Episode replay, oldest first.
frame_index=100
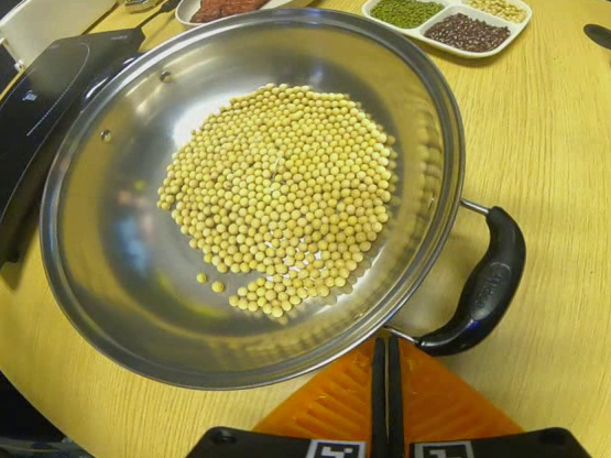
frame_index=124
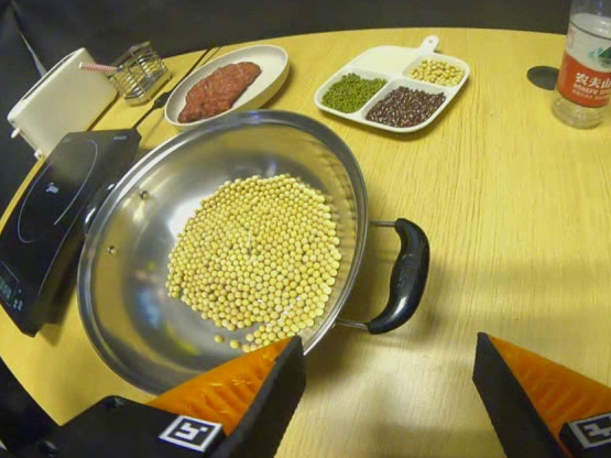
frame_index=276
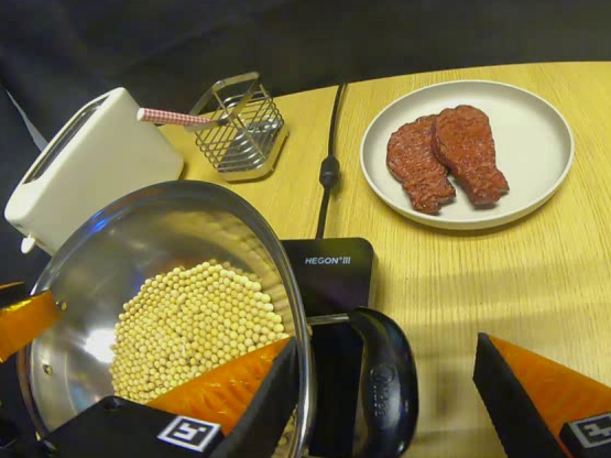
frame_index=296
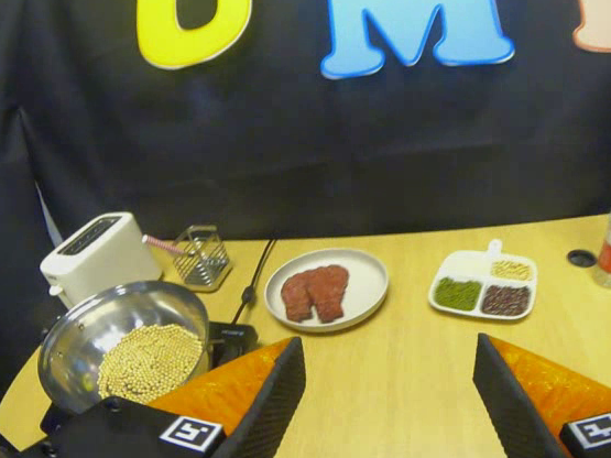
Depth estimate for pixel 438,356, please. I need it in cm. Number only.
41.6
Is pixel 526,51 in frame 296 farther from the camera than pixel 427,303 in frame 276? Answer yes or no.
yes
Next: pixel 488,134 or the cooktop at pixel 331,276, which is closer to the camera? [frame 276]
cooktop at pixel 331,276
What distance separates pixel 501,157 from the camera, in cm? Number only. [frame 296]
58.5
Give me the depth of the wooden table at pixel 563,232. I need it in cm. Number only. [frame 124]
22.4
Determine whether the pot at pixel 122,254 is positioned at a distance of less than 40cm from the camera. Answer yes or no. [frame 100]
yes
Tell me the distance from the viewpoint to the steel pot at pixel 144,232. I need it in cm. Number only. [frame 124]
34.7
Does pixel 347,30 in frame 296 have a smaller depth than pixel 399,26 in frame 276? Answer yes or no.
no
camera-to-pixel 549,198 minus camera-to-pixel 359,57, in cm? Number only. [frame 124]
-18.2
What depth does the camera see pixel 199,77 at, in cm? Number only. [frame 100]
25.2
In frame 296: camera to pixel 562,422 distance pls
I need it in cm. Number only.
6.6
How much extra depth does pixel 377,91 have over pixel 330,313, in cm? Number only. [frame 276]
21.4
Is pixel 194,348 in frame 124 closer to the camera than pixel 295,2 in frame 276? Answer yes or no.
yes
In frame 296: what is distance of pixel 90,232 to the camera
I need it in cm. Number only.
61.8
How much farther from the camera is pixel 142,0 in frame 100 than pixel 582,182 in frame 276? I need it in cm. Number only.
18.5
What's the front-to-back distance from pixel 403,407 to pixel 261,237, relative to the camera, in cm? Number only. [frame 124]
12.2
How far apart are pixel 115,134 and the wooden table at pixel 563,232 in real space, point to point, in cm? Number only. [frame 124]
56.3
